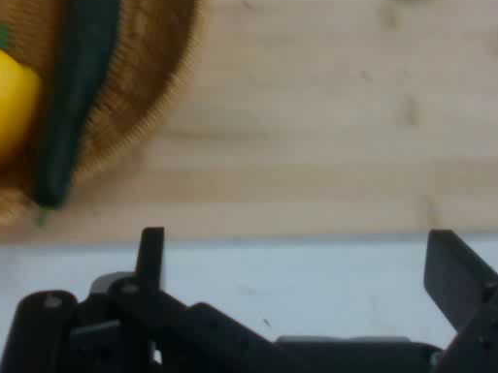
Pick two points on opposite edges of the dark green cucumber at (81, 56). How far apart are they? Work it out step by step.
Physical size ≈ 3.0 cm
Edges: (60, 53), (109, 61)
Apparent size = sqrt((109 - 60)^2 + (61 - 53)^2) = 50 px
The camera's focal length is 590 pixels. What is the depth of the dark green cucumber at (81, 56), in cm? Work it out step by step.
Depth = focal length * physical size / apparent size = 590 * 3.0 / 50 = 35.4 cm
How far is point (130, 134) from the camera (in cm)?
35.1
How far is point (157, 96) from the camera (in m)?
0.378
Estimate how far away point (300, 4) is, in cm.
43.0
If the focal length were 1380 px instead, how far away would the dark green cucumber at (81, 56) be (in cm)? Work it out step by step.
Depth = focal length * physical size / apparent size = 1380 * 3.0 / 50 = 82.8 cm
